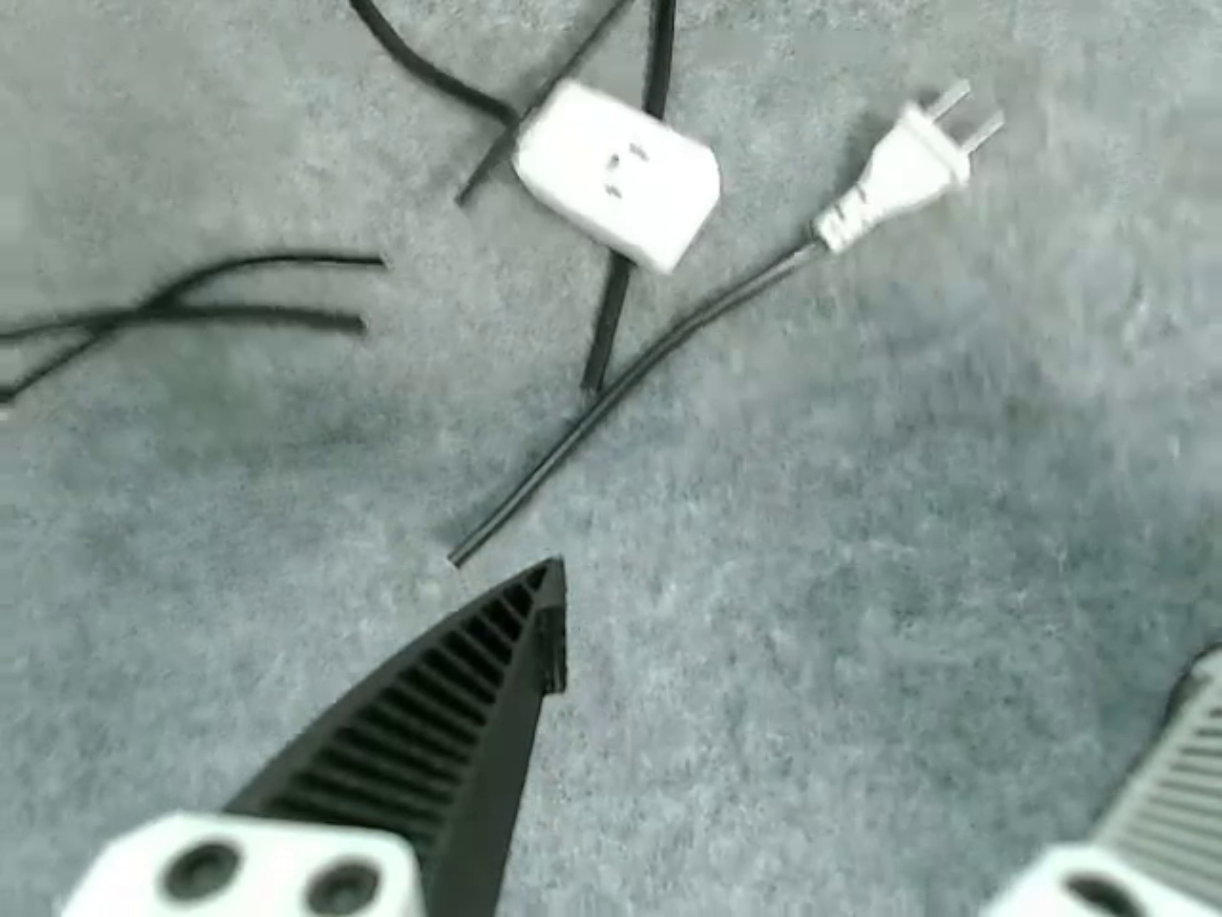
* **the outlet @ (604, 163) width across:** 3.2 centimeters
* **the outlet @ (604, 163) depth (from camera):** 21.9 centimeters
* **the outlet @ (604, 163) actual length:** 5.2 centimeters
